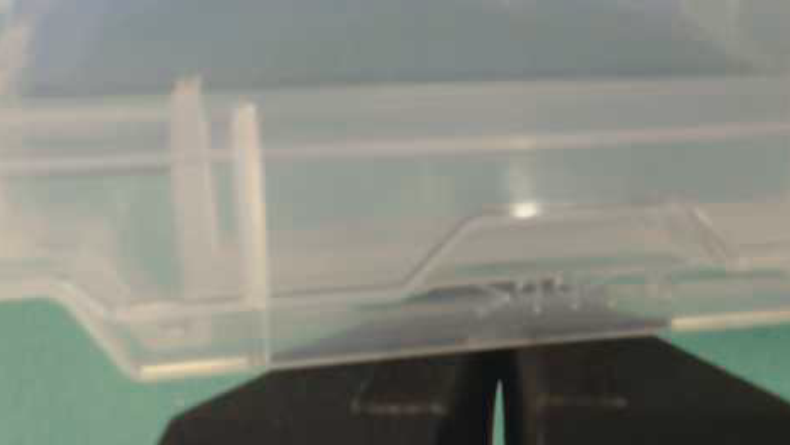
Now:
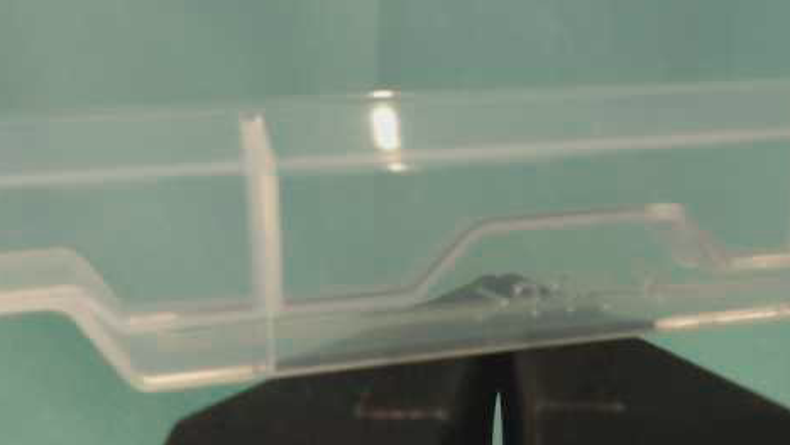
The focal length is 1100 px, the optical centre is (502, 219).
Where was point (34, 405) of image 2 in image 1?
out of view
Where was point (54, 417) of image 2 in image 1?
out of view
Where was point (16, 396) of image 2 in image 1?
out of view
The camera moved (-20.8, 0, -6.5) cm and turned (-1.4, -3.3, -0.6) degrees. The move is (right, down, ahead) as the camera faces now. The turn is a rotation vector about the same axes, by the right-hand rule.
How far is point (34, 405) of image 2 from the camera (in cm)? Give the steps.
In image 1: out of view, so can't triangulate
Estimated depth ≈ 32.4 cm
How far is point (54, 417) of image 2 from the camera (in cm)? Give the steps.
In image 1: out of view, so can't triangulate
Estimated depth ≈ 32.6 cm
